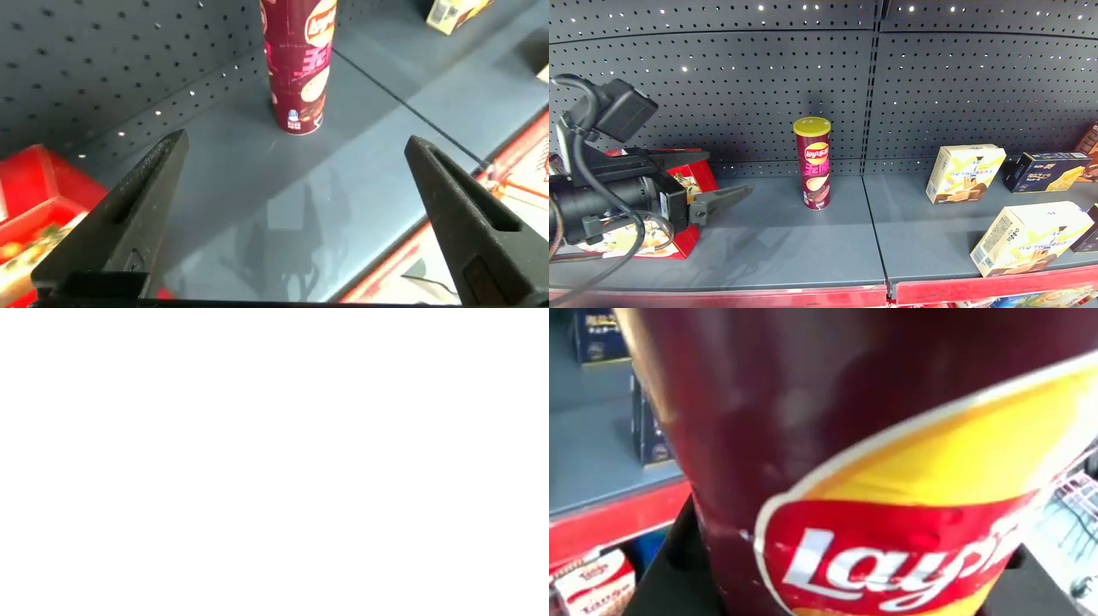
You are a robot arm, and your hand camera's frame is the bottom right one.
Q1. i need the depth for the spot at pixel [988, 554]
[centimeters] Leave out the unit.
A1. 6

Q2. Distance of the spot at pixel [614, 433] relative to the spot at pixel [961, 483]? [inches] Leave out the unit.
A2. 17

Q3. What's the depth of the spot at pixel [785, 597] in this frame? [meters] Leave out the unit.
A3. 0.06

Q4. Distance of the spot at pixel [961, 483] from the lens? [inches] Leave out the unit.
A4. 2

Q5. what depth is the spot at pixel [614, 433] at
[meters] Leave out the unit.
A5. 0.42

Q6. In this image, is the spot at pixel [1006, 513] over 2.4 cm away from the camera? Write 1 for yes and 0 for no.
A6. 1

